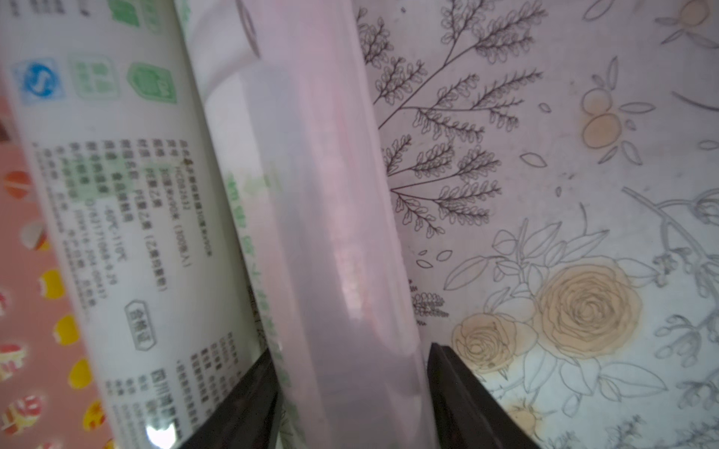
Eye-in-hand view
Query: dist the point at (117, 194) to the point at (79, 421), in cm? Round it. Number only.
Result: 7
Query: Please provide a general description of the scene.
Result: A dark gripper is positioned around a long, whitish object with a glossy surface. To its left lie a white package with printed text and green markings and a reddish item with yellow spots. The pale surface on the right is decorated with a botanical print.
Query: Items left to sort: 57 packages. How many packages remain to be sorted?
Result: 57 packages
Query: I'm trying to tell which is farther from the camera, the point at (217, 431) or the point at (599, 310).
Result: point at (599, 310)
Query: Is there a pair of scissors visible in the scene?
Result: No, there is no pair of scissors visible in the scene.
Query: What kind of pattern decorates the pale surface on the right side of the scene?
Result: Flowers and leafy branches
